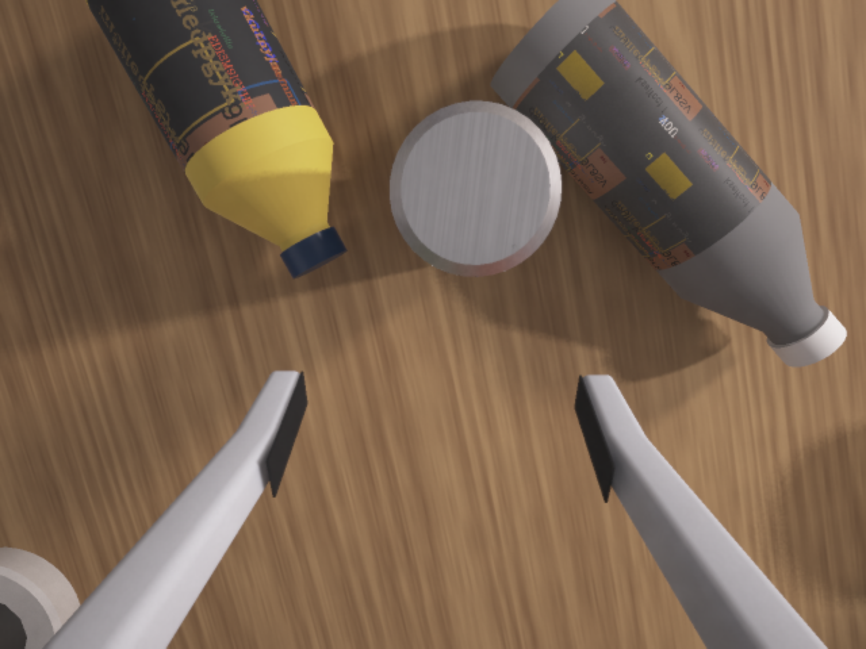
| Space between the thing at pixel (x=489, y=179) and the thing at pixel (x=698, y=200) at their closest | 1.8 centimeters |
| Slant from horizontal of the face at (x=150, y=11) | 3° |
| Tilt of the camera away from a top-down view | 10° |
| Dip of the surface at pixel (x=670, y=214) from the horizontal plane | 33° |
